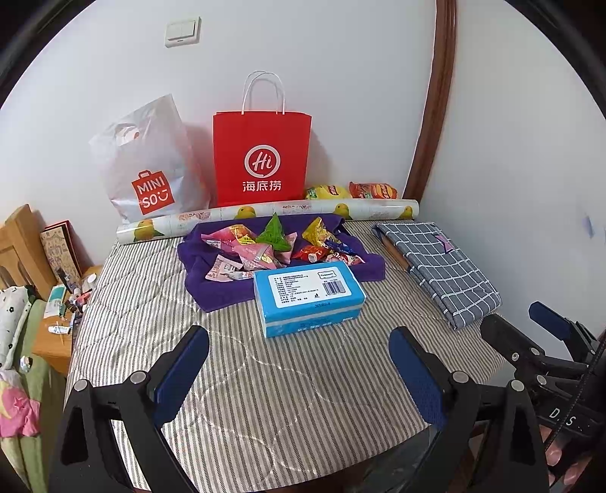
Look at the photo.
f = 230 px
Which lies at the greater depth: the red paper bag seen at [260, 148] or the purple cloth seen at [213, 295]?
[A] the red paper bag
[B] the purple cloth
A
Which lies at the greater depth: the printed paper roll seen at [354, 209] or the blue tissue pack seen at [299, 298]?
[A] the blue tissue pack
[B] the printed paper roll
B
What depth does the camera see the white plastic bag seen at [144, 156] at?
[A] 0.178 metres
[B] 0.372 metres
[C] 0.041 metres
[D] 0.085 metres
B
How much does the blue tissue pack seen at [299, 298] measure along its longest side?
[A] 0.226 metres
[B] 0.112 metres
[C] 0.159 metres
C
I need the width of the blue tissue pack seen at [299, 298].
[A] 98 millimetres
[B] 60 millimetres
A
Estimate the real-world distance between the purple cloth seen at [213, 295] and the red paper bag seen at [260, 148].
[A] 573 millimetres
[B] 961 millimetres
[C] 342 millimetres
C
